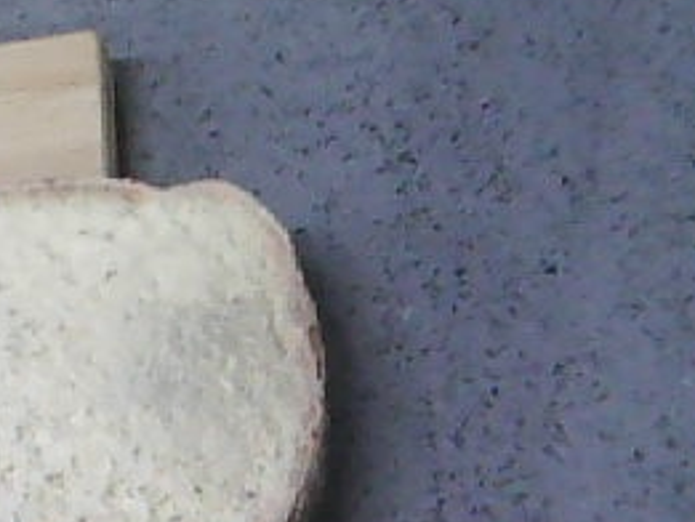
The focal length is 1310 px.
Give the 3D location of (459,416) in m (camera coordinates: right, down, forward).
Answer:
(0.025, 0.035, 0.296)

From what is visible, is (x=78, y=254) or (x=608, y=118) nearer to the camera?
(x=78, y=254)

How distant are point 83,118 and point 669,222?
0.14m

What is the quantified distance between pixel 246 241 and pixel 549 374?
0.246ft

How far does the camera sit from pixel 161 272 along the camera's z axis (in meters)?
0.28

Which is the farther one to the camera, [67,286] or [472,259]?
[472,259]

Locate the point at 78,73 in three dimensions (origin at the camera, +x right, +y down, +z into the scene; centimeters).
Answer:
(-7.0, -4.9, 33.8)

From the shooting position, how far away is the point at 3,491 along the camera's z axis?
0.824ft

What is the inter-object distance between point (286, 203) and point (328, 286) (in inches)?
1.10

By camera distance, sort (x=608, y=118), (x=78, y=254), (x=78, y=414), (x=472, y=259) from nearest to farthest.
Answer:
(x=78, y=414) < (x=78, y=254) < (x=472, y=259) < (x=608, y=118)

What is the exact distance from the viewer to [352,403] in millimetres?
299

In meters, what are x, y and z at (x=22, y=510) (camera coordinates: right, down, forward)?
(-0.063, 0.049, 0.249)

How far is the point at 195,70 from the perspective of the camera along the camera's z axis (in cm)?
36.0

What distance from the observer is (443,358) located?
11.99 inches

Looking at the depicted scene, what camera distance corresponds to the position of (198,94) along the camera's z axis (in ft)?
1.17

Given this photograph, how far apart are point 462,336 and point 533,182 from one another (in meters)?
0.05

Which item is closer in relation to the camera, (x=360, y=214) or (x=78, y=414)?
(x=78, y=414)

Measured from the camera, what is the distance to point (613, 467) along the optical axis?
0.29 meters

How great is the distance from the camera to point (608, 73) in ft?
1.16

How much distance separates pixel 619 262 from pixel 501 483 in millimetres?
64

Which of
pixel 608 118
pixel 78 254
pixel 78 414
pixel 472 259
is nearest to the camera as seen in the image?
pixel 78 414

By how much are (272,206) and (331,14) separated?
68 millimetres

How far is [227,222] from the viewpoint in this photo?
0.941ft
